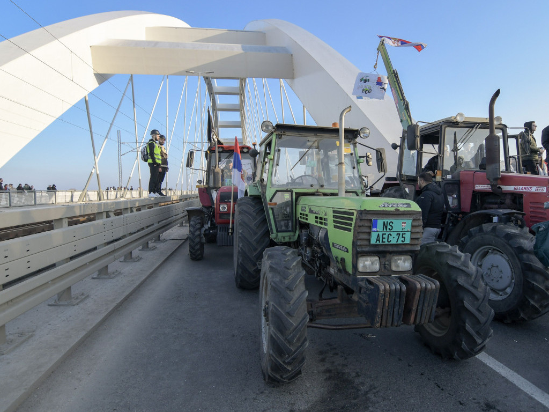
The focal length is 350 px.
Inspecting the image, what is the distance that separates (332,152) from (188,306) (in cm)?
271

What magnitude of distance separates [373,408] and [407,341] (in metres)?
1.17

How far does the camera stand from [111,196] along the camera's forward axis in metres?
27.7

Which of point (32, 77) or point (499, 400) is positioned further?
point (32, 77)

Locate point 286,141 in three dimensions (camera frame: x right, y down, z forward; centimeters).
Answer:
(16, -84, 460)

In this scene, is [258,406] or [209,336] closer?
[258,406]

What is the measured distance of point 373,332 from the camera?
11.9ft

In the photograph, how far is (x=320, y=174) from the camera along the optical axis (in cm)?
452

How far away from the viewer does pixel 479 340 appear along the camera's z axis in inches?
102

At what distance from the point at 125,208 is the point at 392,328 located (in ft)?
16.5

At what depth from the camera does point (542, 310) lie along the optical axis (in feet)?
11.0

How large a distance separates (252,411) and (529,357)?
8.02 feet

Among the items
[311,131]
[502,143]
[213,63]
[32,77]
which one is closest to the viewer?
[311,131]

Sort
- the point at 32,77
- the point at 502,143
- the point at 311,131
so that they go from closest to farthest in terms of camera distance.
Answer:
the point at 311,131, the point at 502,143, the point at 32,77

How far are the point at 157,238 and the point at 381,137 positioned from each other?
8705mm

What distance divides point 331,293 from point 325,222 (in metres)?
1.47

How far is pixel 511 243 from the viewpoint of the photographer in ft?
11.6

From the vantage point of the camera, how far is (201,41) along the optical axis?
79.5ft

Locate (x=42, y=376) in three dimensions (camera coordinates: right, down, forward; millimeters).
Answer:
(-1730, 1274, 2791)

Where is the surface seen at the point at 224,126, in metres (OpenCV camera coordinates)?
(-6.71, -10.73, 48.77)

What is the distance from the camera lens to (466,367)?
2.82m

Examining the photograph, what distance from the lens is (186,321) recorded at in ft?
13.5

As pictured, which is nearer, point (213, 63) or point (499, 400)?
point (499, 400)
